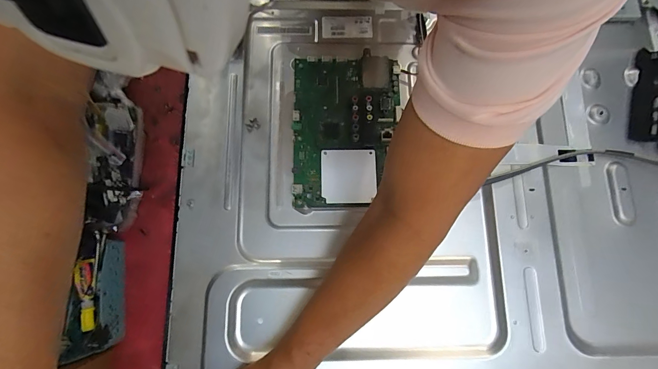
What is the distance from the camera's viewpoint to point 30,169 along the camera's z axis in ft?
0.751

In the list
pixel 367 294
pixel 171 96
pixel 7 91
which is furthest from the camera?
pixel 171 96

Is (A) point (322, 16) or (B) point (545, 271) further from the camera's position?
(A) point (322, 16)

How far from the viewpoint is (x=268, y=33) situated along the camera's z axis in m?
0.517

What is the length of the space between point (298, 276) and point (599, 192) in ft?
1.410

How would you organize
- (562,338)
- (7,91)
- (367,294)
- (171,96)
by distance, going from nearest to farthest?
(7,91) → (367,294) → (562,338) → (171,96)

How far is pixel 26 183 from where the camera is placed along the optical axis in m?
0.226

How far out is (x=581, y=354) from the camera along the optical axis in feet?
1.357

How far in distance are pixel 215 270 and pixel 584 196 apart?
51.3 cm

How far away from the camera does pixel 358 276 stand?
0.302m

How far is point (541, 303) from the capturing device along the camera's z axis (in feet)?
1.403

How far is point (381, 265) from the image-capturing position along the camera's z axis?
0.290m

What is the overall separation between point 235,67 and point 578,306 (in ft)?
1.895

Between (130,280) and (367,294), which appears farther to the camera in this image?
(130,280)

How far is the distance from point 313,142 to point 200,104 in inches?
6.79

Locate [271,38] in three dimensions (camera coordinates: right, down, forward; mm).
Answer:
(-88, -224, 515)

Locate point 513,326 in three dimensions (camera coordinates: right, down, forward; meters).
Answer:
(0.234, 0.181, 0.423)

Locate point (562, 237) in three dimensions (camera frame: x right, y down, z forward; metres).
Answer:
(0.316, 0.072, 0.452)

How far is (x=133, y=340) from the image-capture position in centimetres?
43.0

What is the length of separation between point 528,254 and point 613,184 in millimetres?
163

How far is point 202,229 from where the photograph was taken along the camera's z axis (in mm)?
454

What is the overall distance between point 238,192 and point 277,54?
217 mm
